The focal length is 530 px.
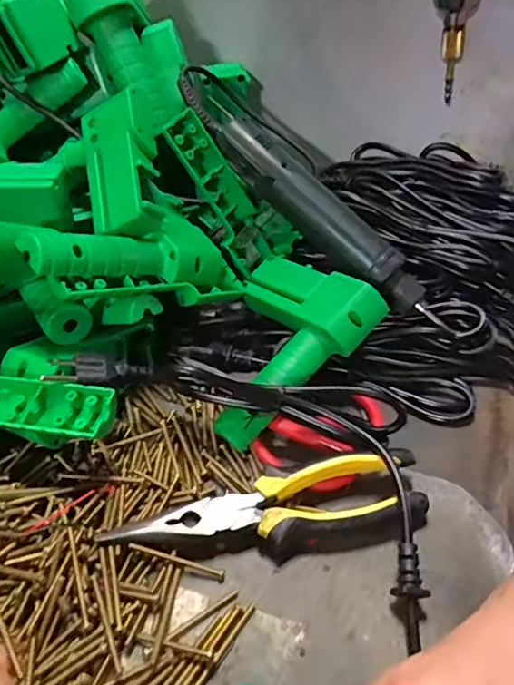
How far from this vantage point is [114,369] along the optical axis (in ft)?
1.149

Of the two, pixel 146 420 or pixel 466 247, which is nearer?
pixel 146 420

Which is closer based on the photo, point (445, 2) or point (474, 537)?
point (474, 537)

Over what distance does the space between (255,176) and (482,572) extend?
0.322m

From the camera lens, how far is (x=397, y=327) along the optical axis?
0.435m

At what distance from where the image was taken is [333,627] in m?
0.288

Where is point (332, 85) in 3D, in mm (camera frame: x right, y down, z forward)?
(83, -282, 579)

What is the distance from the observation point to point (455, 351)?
1.396ft

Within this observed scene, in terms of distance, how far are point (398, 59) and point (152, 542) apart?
1.559 ft

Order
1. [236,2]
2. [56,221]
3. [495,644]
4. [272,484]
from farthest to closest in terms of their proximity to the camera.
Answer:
1. [236,2]
2. [56,221]
3. [272,484]
4. [495,644]

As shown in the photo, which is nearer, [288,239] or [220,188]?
[220,188]

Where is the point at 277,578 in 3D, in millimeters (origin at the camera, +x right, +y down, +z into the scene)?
(12, 136, 308)

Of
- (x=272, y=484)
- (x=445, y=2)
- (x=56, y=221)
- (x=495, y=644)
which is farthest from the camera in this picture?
(x=445, y=2)

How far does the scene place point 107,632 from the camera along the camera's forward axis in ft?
0.902

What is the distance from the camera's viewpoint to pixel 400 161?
544 millimetres

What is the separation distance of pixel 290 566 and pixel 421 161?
0.409 m

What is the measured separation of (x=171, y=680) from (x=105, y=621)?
0.147ft

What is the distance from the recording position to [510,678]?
8.20 inches

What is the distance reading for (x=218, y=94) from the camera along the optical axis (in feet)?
1.681

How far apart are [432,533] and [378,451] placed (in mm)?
58

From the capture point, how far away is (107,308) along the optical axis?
1.276 ft

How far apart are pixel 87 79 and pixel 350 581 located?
0.452 m

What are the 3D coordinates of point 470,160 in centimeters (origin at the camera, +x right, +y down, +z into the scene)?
(22.0, -18.8, 54.4)
